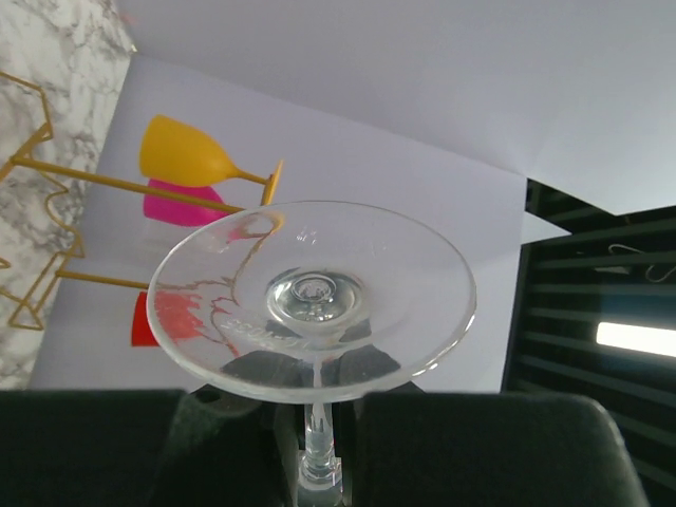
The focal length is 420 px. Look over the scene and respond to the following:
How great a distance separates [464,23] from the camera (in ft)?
1.975

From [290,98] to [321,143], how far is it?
117 millimetres

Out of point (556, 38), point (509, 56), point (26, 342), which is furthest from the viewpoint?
point (26, 342)

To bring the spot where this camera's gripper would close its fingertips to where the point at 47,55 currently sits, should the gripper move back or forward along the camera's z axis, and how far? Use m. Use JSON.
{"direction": "forward", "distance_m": 0.409}

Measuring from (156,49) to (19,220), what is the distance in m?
0.460

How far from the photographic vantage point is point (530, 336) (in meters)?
2.683

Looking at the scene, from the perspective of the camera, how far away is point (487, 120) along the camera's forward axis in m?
0.836

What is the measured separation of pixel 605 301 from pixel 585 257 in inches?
12.13

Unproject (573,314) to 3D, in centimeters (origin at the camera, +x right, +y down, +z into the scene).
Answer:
(134.6, 32.3, 238.8)

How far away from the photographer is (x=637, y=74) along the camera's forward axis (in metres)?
0.625

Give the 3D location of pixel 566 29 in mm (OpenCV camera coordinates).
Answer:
(315, -322, 573)

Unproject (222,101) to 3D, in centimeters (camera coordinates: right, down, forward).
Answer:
(-26.0, -34.2, 90.0)

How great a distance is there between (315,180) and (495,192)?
44.5cm

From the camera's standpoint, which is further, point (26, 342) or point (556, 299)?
point (556, 299)

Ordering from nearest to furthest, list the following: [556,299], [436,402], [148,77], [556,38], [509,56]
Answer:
1. [436,402]
2. [556,38]
3. [509,56]
4. [148,77]
5. [556,299]

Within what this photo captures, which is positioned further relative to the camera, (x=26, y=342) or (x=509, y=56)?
(x=26, y=342)

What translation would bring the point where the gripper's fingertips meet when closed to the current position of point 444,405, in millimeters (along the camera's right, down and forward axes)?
(15, -7, -116)

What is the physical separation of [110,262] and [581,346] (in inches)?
93.30

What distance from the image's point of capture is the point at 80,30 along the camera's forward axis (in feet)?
2.048

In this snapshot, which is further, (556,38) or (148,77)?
(148,77)

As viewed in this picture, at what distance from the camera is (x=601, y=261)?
2279mm

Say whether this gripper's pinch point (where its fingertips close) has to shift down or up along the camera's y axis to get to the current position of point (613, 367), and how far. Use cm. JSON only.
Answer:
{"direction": "down", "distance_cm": 53.2}

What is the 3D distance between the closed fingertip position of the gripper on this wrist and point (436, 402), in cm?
11.7

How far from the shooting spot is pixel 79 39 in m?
0.628

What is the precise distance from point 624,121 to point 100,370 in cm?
108.2

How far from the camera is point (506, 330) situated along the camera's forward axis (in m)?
0.981

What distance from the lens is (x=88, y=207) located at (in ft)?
2.659
